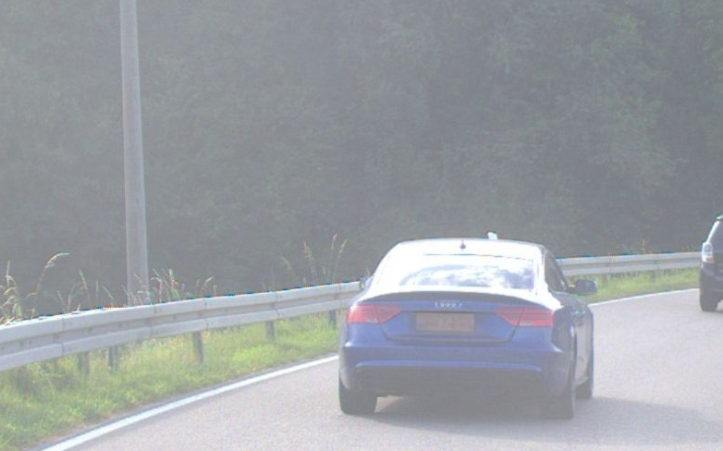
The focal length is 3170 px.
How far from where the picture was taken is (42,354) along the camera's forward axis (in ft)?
74.0

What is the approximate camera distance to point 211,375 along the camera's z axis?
28.5 metres

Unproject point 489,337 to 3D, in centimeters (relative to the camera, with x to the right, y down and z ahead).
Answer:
(94, 82, 2321)

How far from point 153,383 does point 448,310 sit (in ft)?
13.8

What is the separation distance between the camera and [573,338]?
23.2 metres

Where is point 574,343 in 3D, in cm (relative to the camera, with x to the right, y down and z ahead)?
(156, 86, 2316)

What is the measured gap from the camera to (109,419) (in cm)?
2316

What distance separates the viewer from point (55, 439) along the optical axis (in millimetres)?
21028

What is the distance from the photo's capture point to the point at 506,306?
75.7 feet

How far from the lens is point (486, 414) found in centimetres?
2519

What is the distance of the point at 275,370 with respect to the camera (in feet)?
100

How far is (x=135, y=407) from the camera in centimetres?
2439

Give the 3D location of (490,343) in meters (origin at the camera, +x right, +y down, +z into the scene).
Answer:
(0.94, 0.85, 22.95)
